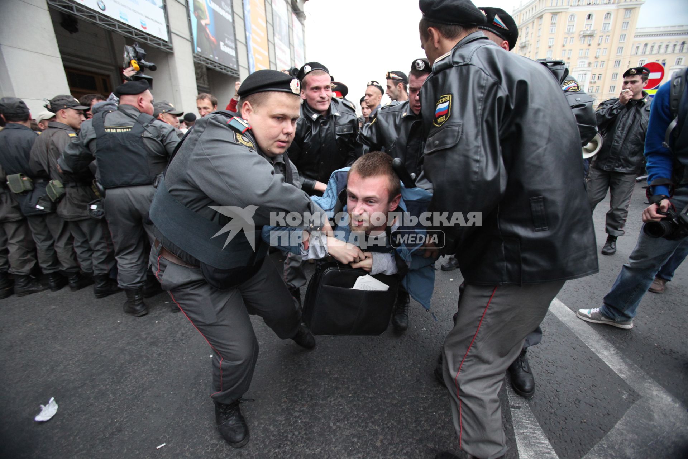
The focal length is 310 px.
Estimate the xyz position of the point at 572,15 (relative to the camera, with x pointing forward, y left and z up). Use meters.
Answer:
(51.25, -38.17, 35.77)

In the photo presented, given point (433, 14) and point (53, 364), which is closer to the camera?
point (433, 14)

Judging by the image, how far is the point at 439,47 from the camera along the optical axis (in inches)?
53.5

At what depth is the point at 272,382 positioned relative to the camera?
208cm

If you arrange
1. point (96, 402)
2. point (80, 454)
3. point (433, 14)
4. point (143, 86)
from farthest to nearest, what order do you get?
1. point (143, 86)
2. point (96, 402)
3. point (80, 454)
4. point (433, 14)

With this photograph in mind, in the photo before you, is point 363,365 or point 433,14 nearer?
point 433,14

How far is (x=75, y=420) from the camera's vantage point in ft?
6.00

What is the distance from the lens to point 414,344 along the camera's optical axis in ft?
8.07

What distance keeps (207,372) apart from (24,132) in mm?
3429

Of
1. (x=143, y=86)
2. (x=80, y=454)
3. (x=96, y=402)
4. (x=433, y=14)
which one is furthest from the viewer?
(x=143, y=86)

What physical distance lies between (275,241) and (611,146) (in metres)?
4.74

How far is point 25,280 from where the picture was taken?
3414 millimetres

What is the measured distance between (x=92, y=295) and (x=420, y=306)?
3.53 meters

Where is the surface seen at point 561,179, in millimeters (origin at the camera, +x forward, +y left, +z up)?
(1173, -834, 190)

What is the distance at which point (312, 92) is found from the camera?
3.03 m

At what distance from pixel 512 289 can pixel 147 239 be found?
3397mm

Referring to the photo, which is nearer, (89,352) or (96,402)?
(96,402)

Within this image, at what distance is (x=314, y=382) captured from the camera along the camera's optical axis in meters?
2.08

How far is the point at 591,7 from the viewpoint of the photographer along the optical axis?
50.8 meters

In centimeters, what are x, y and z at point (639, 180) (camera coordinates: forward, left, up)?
(908, -877, 144)

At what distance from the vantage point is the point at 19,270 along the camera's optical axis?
3355 millimetres

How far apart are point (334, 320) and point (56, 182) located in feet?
11.3

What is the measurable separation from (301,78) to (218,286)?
2.38m
